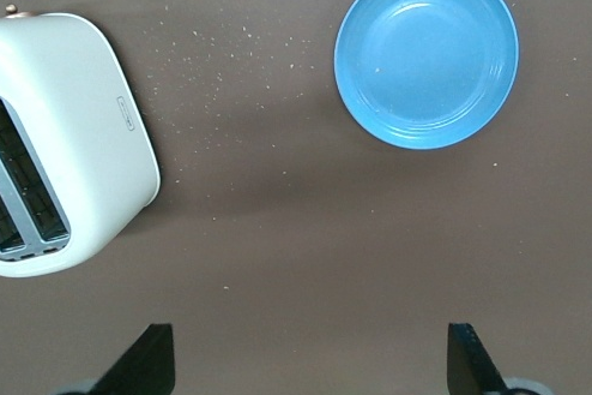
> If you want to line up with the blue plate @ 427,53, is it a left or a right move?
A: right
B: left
A
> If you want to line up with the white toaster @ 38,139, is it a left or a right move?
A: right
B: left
B
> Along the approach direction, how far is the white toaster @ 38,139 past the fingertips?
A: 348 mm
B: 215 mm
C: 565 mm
B
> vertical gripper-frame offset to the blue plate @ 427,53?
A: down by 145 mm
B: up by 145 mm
B
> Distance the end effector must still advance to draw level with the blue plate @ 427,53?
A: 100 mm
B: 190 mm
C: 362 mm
C
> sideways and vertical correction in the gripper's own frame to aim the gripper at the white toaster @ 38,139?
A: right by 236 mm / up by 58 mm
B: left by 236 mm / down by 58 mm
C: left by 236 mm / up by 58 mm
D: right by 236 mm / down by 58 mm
C
